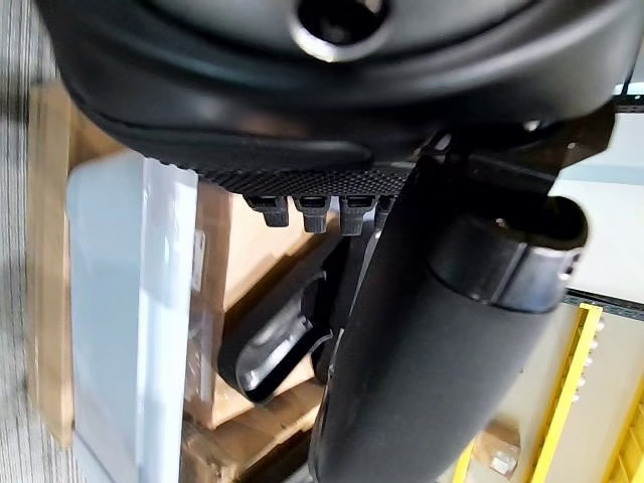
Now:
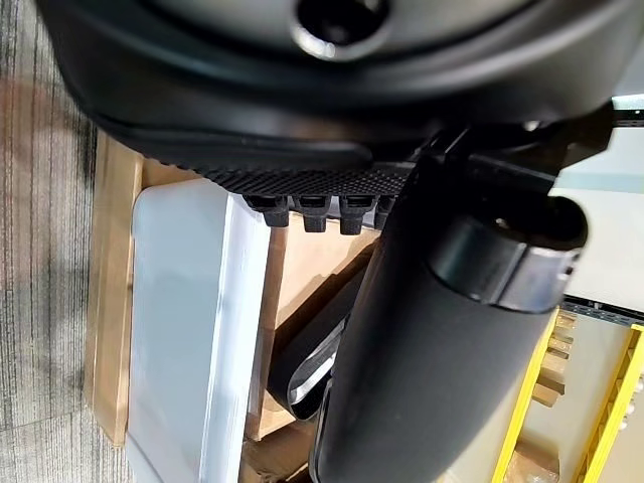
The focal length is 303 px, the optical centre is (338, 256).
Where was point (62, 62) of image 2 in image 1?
on the gripper
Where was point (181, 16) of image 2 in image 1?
on the gripper
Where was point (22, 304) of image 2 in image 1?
out of view
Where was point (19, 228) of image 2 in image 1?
out of view
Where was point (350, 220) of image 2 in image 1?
on the gripper
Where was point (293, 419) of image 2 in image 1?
[248, 403]
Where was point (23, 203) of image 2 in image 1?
out of view
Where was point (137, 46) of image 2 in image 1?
on the gripper
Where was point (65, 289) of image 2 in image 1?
out of view
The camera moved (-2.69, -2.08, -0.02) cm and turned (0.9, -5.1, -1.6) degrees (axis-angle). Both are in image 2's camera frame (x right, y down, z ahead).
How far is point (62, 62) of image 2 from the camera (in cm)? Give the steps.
In image 1: it moves with the camera, so can't triangulate
Depth ≈ 4.6 cm
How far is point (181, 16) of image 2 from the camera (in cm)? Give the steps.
In image 1: it moves with the camera, so can't triangulate
Depth ≈ 4.1 cm
